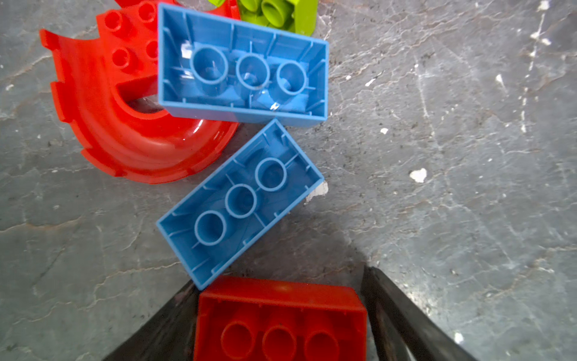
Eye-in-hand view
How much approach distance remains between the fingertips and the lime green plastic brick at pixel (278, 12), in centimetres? 6.0 cm or so.
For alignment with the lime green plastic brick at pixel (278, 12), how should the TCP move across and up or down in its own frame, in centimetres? Move 0.4 cm left and 10.8 cm up.
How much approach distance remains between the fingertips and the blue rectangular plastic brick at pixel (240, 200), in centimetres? 1.3 cm or so.
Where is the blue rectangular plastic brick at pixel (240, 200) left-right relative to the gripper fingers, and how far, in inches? Approximately 0.8 in left.
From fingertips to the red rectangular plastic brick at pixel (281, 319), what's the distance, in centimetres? Approximately 1.6 cm.
